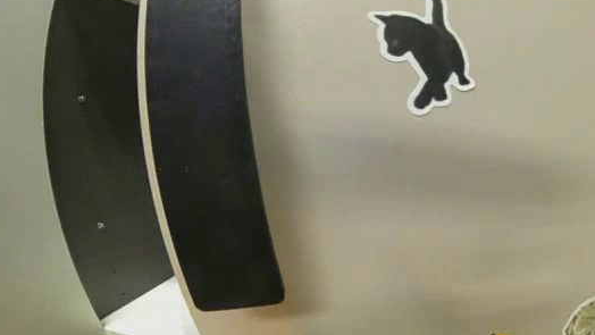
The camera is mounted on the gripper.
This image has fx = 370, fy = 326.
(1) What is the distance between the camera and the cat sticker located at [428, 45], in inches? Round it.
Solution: 5 in
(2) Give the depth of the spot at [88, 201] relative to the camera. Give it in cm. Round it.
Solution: 36 cm
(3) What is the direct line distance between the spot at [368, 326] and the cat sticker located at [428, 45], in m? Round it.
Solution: 0.14 m
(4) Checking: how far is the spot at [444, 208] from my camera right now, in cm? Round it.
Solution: 13 cm
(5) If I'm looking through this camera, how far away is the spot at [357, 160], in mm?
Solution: 137 mm
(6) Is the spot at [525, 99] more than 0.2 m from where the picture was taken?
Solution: nope
